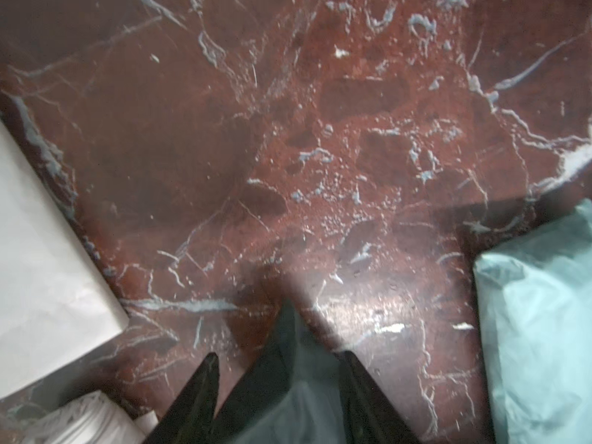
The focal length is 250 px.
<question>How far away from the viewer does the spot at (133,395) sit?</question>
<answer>16 centimeters.</answer>
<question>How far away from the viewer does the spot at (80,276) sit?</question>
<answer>13 centimeters.</answer>
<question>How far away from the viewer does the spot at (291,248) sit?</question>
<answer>16 centimeters.</answer>
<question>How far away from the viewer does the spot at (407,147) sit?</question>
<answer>16 centimeters.</answer>
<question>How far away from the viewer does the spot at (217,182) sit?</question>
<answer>14 centimeters.</answer>
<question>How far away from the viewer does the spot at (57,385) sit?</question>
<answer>15 centimeters.</answer>
